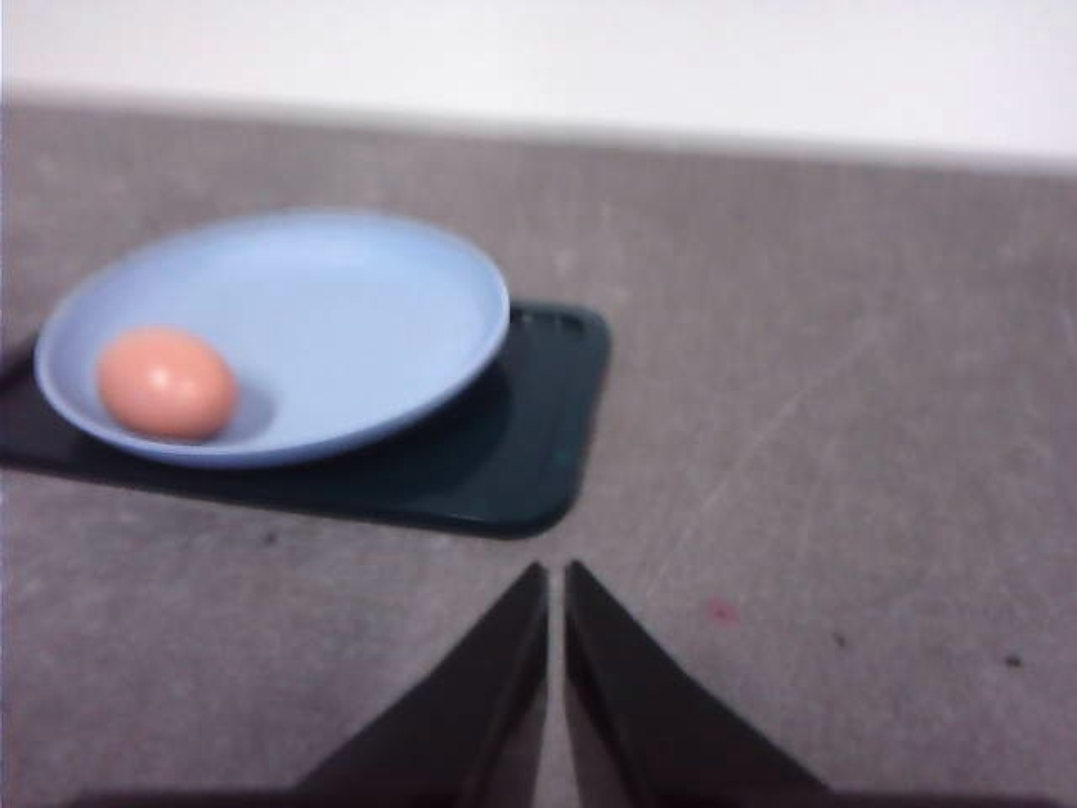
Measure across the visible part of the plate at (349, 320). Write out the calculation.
Physical span ≈ 19.4 cm
Edges: (36, 374), (507, 306)
Apparent span = √((507 − 36)² + (374 − 306)²) = 476 px
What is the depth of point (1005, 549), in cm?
28.3
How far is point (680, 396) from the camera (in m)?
0.359
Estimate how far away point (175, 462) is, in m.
0.274
